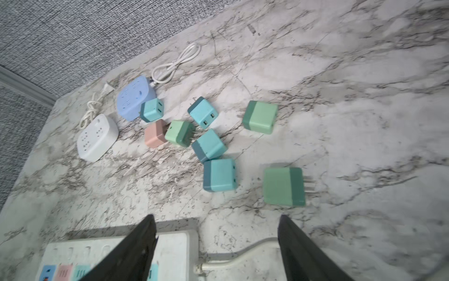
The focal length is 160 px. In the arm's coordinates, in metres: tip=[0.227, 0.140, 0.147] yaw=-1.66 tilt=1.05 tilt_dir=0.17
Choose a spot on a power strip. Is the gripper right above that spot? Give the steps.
Power strip: at (97, 138)
Where the gripper would land: (259, 228)
Offset right in the image ≈ -0.348 m
Offset up in the image ≈ 0.180 m
Image right, in the arm's axes = (cos(yaw), sin(yaw)) = (cos(-1.66), sin(-1.66)) = (-0.089, -0.996)
Image up, in the arm's axes = (-sin(yaw), cos(yaw)) = (0.996, -0.089)
Move = offset right × image right + offset up × image up = -0.348 × (-0.089, -0.996) + 0.180 × (0.996, -0.089) = (0.210, 0.331) m
Goal = tip + move = (0.227, 0.140) + (0.210, 0.331) = (0.437, 0.471) m
Distance to move = √(0.210² + 0.331²) = 0.392 m
Lined up (within 0.02 m)? 0.392 ≥ 0.02, so no
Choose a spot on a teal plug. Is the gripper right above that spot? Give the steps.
Teal plug: at (152, 107)
Where the gripper would land: (259, 228)
Offset right in the image ≈ -0.197 m
Offset up in the image ≈ 0.220 m
Image right, in the arm's axes = (cos(yaw), sin(yaw)) = (cos(-1.66), sin(-1.66)) = (-0.089, -0.996)
Image up, in the arm's axes = (-sin(yaw), cos(yaw)) = (0.996, -0.089)
Move = offset right × image right + offset up × image up = -0.197 × (-0.089, -0.996) + 0.220 × (0.996, -0.089) = (0.237, 0.177) m
Goal = tip + move = (0.227, 0.140) + (0.237, 0.177) = (0.464, 0.317) m
Distance to move = √(0.237² + 0.177²) = 0.296 m
Lined up (within 0.02 m)? 0.296 ≥ 0.02, so no
